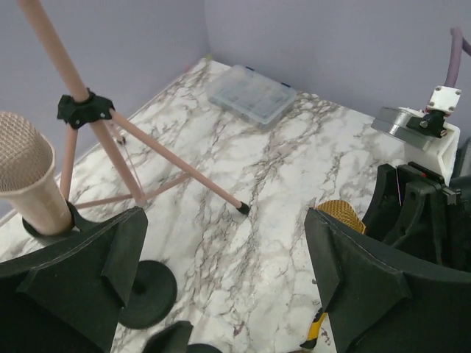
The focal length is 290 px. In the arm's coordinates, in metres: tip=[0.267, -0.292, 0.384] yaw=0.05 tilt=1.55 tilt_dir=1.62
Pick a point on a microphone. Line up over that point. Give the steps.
Microphone: at (28, 187)
Going straight down, the gripper lands at: (242, 343)
Gap right in the picture ≈ -0.129 m
Gap up in the picture ≈ 0.032 m
Picture right, in the arm's axes = (cos(yaw), sin(yaw)) = (cos(0.05), sin(0.05)) = (0.999, 0.050)
Picture up, in the arm's axes = (-sin(yaw), cos(yaw)) = (-0.050, 0.999)
Move = gap right × picture right + gap up × picture up = -0.129 × (0.999, 0.050) + 0.032 × (-0.050, 0.999) = (-0.130, 0.026) m
New position = tip + move = (0.267, -0.292) + (-0.130, 0.026) = (0.137, -0.266) m
Distance to move = √((-0.130)² + 0.026²) = 0.133 m
Lined up to begin with (within 0.02 m)? 0.133 ≥ 0.02, so no
